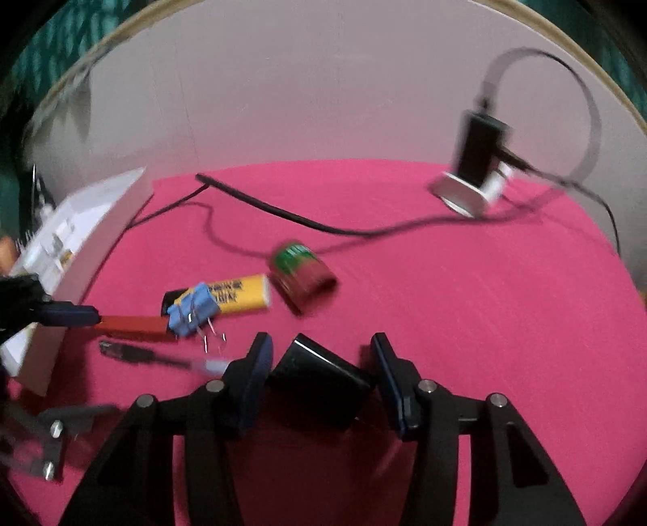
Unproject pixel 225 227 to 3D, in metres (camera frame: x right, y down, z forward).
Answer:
(-0.087, -0.041, 0.211)

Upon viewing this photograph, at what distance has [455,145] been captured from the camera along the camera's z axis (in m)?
0.262

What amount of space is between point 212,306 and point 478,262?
0.189 metres

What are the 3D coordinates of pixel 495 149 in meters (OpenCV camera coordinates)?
(0.151, -0.107, 0.157)

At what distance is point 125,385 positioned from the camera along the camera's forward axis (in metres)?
0.116

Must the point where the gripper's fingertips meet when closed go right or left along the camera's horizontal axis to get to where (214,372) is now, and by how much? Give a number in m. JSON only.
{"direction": "left", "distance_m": 0.061}

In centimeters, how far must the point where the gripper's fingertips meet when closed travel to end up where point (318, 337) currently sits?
0.9

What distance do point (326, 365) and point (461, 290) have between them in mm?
109

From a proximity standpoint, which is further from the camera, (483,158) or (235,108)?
(235,108)

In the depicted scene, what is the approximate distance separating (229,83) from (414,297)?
0.306m

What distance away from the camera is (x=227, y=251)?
0.190 metres

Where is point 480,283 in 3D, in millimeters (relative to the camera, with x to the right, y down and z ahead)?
(112, 7, 151)

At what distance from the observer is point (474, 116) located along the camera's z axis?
15.0cm

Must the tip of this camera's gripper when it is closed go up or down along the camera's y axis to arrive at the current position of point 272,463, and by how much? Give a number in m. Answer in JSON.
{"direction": "down", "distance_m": 0.055}

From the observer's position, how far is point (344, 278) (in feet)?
0.537

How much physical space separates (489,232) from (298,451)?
22.0cm

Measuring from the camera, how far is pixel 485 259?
164mm

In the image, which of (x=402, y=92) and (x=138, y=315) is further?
(x=402, y=92)

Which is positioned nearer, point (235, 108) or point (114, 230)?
point (114, 230)

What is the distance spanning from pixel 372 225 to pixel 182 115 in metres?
0.289

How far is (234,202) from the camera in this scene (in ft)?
0.777

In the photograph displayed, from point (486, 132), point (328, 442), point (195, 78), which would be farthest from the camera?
point (195, 78)

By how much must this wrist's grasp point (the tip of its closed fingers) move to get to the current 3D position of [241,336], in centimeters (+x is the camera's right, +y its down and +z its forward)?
(-4.9, 0.1, 1.1)

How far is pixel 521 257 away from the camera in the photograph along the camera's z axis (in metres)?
0.162

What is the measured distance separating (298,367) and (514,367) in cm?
12.7

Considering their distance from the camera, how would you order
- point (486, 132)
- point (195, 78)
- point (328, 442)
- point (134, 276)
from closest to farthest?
point (328, 442)
point (486, 132)
point (134, 276)
point (195, 78)

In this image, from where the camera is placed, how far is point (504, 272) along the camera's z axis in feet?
0.507
